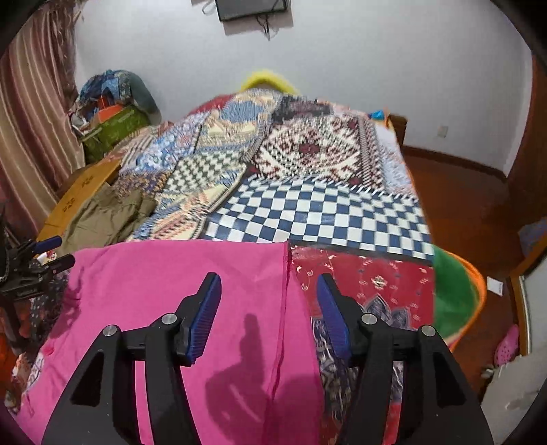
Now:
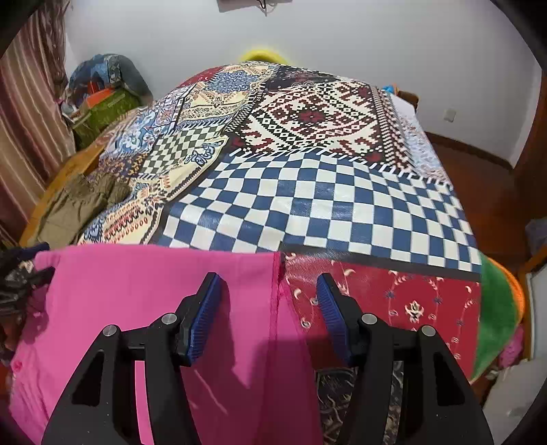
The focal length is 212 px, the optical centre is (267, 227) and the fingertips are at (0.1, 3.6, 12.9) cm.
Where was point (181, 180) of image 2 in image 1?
[215, 197]
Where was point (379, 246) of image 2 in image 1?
[352, 240]
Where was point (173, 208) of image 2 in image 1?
[213, 217]
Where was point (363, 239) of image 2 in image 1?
[341, 236]
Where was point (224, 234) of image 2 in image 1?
[250, 234]
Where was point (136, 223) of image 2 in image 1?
[183, 227]
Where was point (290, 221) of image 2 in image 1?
[293, 226]
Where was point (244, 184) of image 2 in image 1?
[261, 201]
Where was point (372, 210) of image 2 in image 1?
[348, 218]
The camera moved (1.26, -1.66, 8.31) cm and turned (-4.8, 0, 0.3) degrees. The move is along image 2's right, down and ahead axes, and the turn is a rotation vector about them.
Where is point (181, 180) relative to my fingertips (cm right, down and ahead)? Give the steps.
In image 1: (215, 197)
Lens distortion: too large to triangulate
Estimated depth ≈ 18.3 cm
Right of the camera ≈ -8.0 cm
Down from the camera ≈ -4.4 cm
From the fingertips = (right, down, depth) − fingertips = (-8.0, -4.4, 18.3) − (0.1, 3.6, 12.9) = (-8.1, -8.0, 5.4) cm
Is that point where the fingertips would close? no
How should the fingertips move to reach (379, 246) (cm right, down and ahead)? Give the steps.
In image 1: (352, 240)
Lens distortion: too large to triangulate
Estimated depth ≈ 13.5 cm
Right of the camera ≈ 8.0 cm
Down from the camera ≈ 1.4 cm
From the fingertips = (right, down, depth) − fingertips = (8.0, 1.4, 13.5) − (0.1, 3.6, 12.9) = (7.9, -2.2, 0.6) cm
Is that point where the fingertips would close? no
